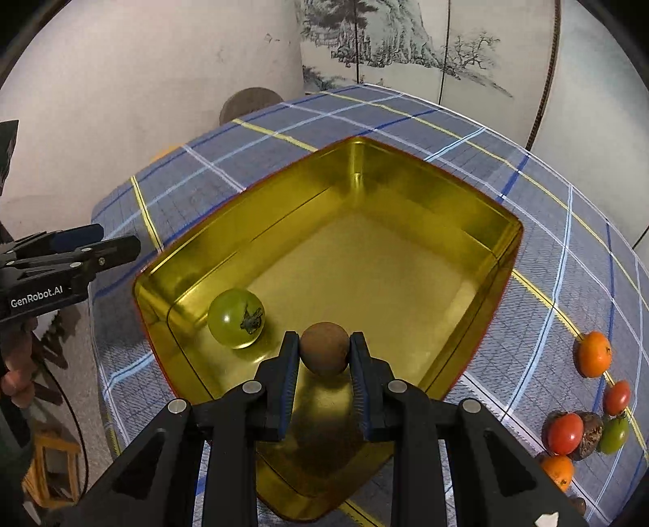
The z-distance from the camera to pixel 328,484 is 0.104 m.
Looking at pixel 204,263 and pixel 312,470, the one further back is pixel 204,263.
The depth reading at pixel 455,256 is 0.184 m.
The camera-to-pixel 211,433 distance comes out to 0.061 m.
